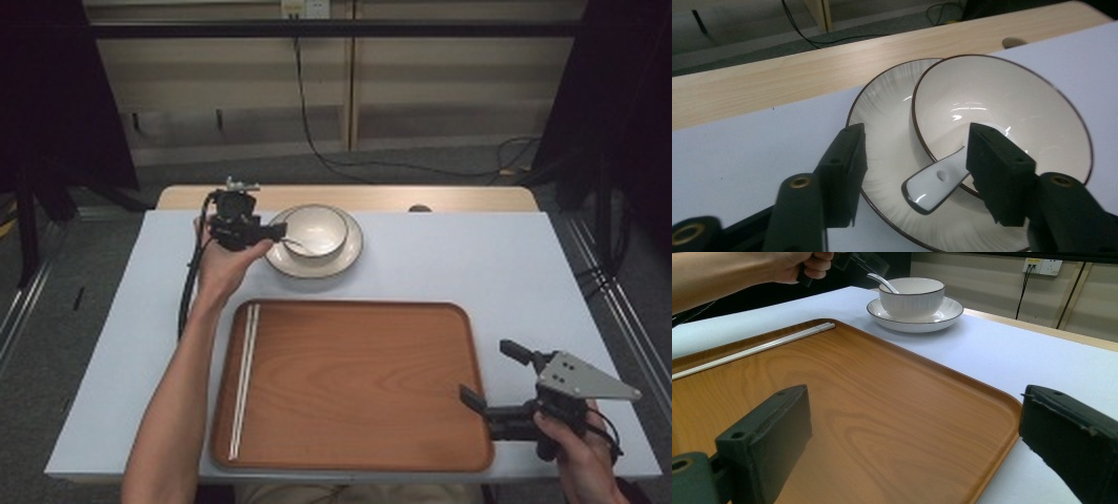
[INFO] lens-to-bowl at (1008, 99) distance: 7.2 inches
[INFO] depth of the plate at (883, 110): 8.4 inches
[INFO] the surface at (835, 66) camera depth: 11.5 inches
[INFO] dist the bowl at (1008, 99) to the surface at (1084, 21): 15.5 inches
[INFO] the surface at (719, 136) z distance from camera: 7.7 inches
